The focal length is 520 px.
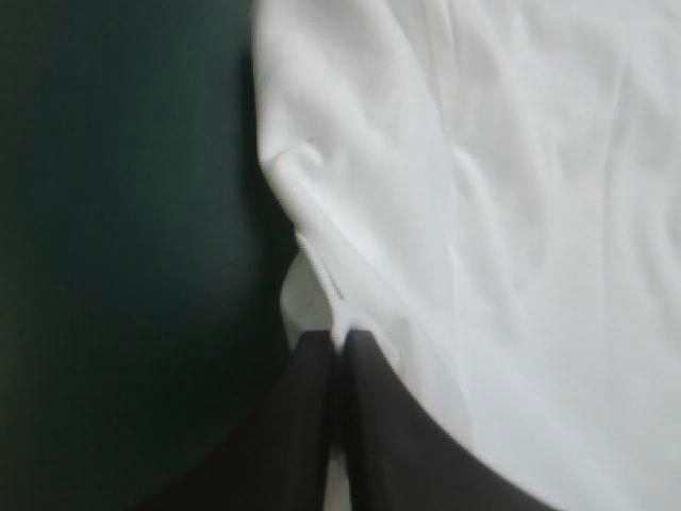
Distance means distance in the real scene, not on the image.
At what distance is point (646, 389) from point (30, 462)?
246mm

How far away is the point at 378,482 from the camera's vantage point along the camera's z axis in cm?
6.3

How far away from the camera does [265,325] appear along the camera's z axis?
7.65 inches

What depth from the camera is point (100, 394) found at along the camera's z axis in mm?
177

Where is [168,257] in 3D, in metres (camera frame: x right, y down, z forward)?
(-0.060, 0.010, 0.189)

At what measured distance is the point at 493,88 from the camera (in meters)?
0.23

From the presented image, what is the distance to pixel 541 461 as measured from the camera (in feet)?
0.69

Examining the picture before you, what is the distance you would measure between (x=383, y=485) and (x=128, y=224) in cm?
15.0

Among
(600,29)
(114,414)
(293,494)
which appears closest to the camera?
(293,494)

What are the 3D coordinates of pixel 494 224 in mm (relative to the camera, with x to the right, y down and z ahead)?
(67, -2, 223)

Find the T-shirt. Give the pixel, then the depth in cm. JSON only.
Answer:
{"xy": [531, 214], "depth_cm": 23.0}

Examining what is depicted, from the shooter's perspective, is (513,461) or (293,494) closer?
(293,494)

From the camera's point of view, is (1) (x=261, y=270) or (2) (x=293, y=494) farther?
(1) (x=261, y=270)

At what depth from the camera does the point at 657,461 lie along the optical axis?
0.771 feet

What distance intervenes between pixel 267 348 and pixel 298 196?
5.8 cm

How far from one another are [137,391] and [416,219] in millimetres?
117

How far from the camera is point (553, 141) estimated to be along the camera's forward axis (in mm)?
240

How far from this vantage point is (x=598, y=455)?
0.739ft
